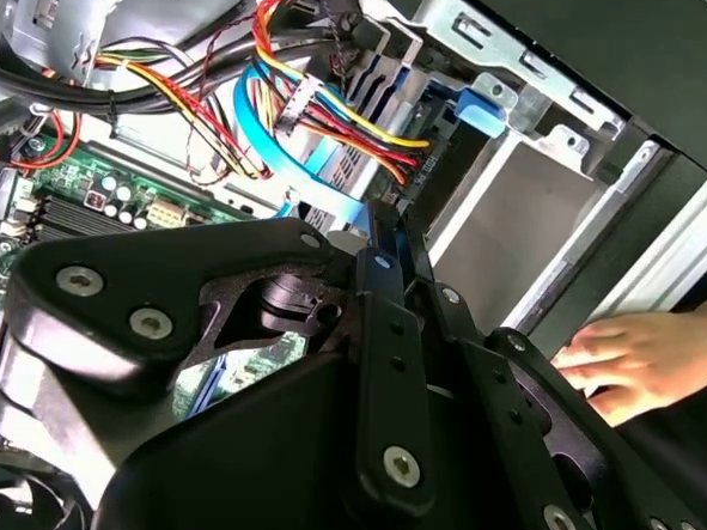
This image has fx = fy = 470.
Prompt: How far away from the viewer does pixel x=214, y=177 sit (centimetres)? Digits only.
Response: 29.3

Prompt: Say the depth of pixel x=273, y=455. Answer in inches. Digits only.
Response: 2.6

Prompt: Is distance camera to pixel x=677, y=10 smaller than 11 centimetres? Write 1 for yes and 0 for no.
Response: 0

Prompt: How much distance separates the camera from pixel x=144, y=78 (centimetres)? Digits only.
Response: 21.9

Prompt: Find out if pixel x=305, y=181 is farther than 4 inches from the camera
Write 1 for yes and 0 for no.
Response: 1

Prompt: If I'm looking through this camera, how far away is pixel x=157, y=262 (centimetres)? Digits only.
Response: 8.2

